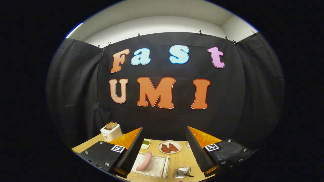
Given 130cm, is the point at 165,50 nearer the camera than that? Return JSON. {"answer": true}
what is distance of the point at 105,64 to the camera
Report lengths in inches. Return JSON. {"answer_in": 32.8}
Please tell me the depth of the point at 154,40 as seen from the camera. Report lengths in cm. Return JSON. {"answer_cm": 70.7}
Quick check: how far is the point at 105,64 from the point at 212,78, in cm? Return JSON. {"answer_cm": 126.3}
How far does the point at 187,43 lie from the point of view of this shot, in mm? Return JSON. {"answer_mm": 649}
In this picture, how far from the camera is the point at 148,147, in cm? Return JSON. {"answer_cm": 53.4}
